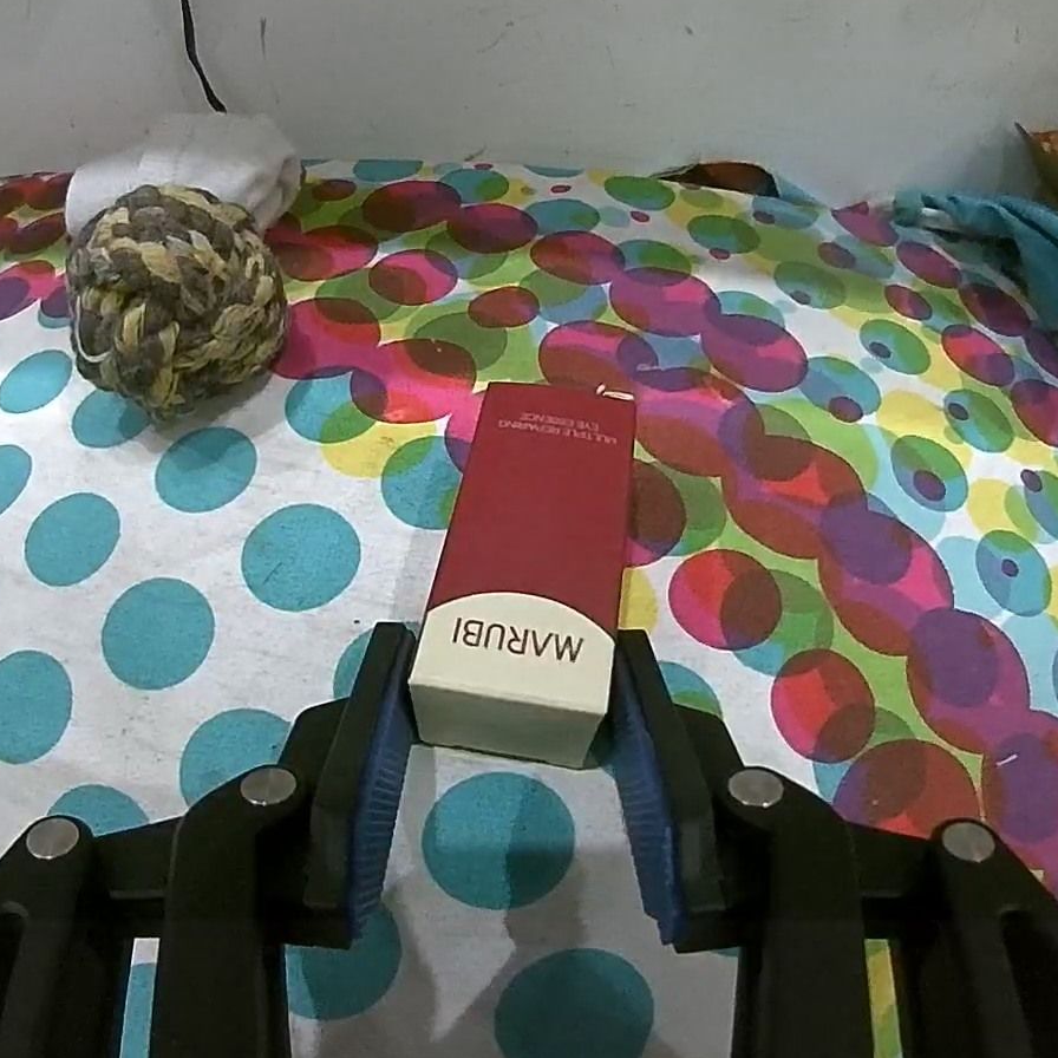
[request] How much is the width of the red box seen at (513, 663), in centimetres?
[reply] 2.7 centimetres
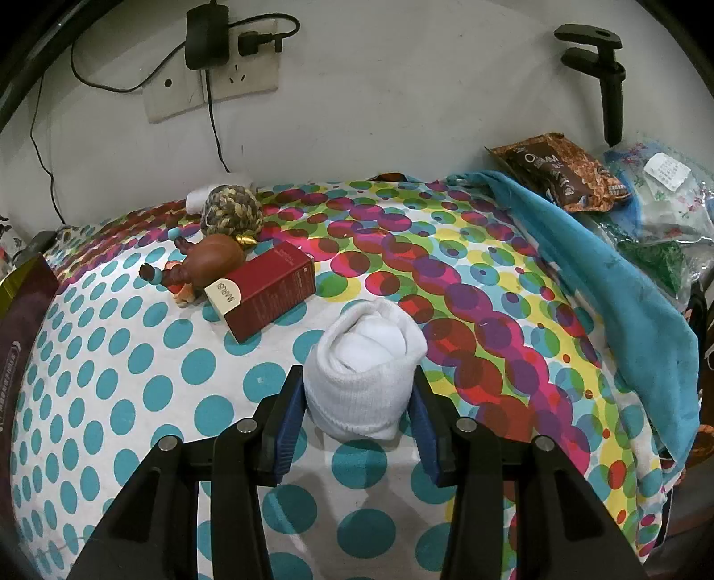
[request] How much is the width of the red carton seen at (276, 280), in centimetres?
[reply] 3.7 centimetres
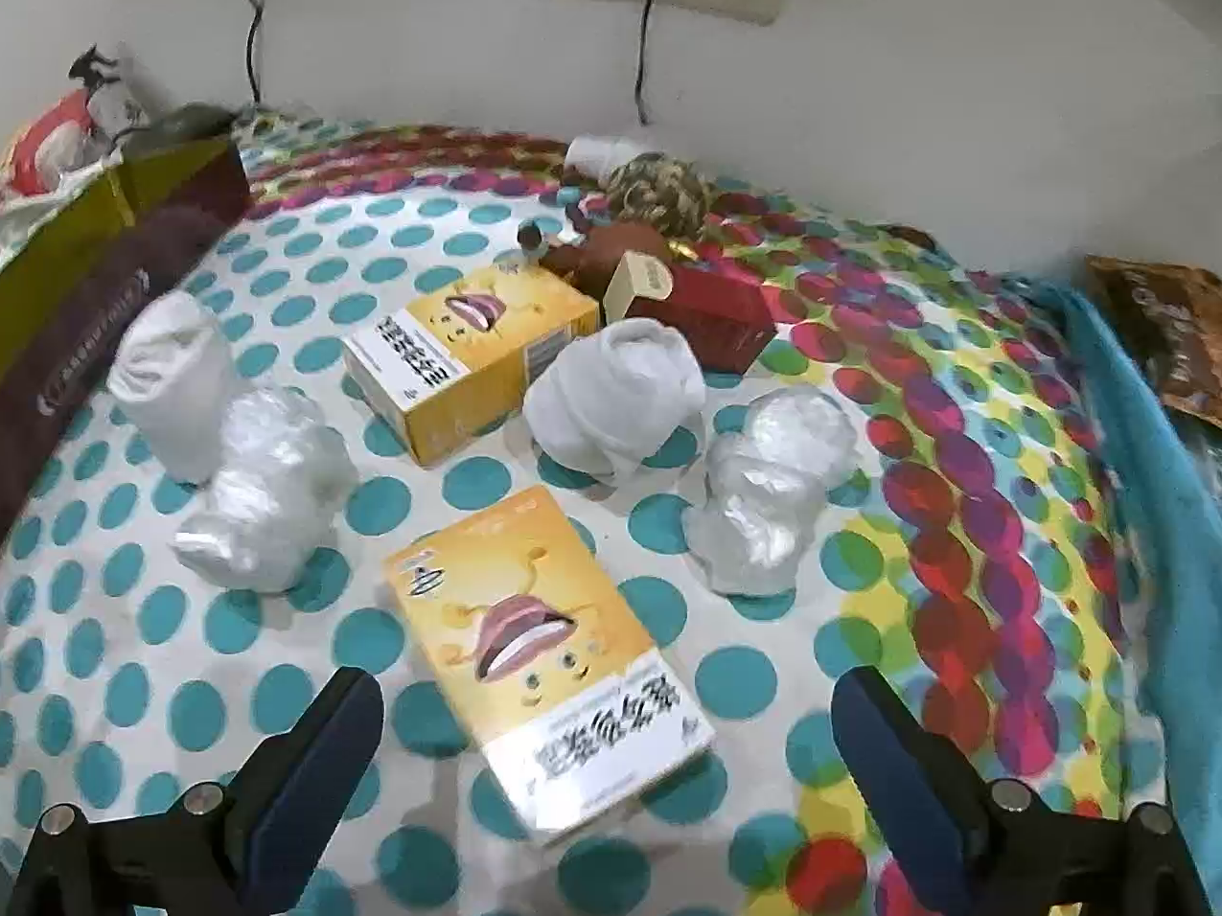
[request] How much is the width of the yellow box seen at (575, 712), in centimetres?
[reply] 5.0 centimetres
